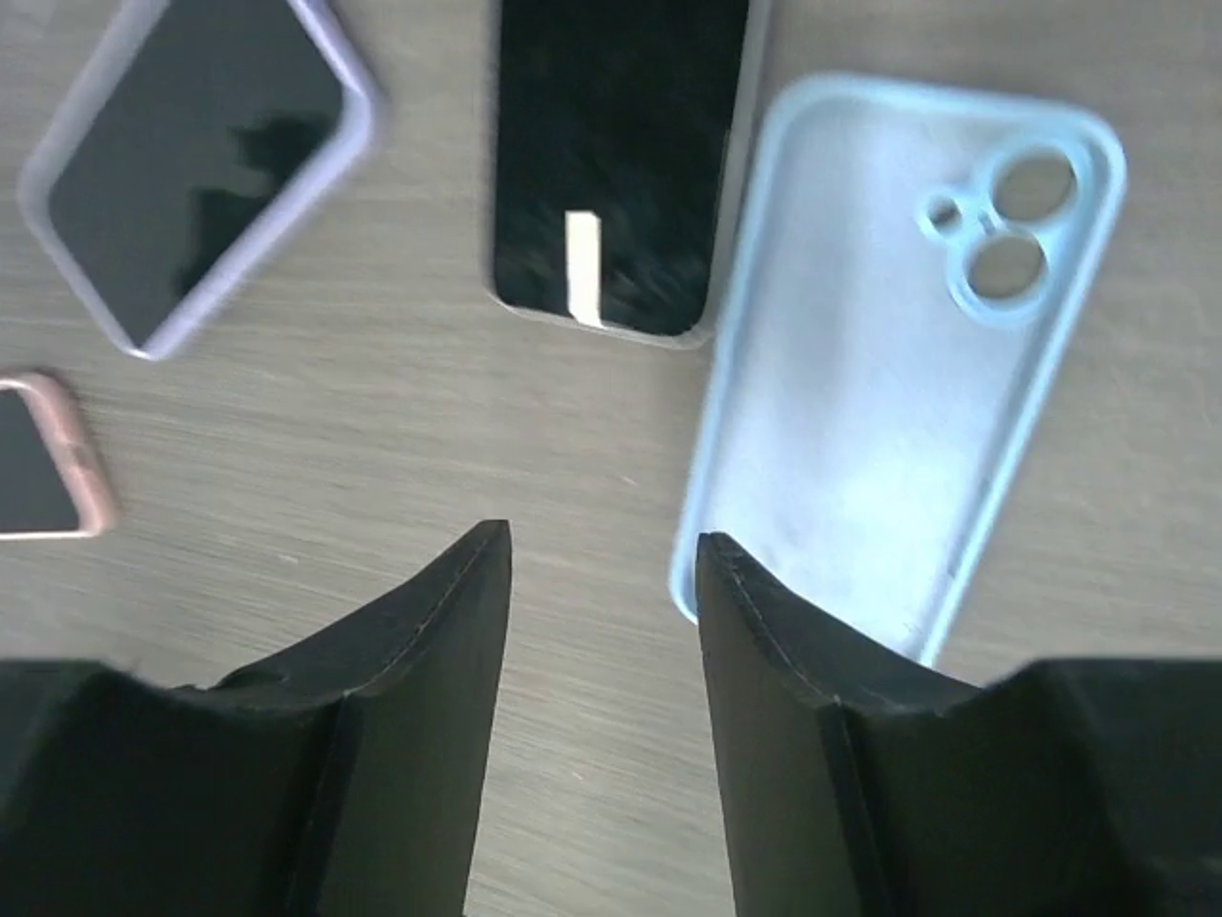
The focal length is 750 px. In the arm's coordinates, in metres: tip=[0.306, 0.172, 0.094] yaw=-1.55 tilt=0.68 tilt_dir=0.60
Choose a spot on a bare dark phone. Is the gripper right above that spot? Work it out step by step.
Bare dark phone: at (621, 100)
Spot straight below the gripper: (707, 447)
Offset right in the image ≈ -0.023 m
Offset up in the image ≈ 0.090 m
Image right, in the arm's axes = (cos(yaw), sin(yaw)) = (cos(-1.55), sin(-1.55)) = (0.021, -1.000)
Image up, in the arm's axes = (-sin(yaw), cos(yaw)) = (1.000, 0.021)
Move = offset right · image right + offset up · image up = -0.023 · (0.021, -1.000) + 0.090 · (1.000, 0.021) = (0.090, 0.025) m
Goal = tip + move = (0.306, 0.172) + (0.090, 0.025) = (0.396, 0.197) m
Length of the move = √(0.090² + 0.025²) = 0.093 m
Lined up (within 0.02 m)? 0.093 ≥ 0.02, so no
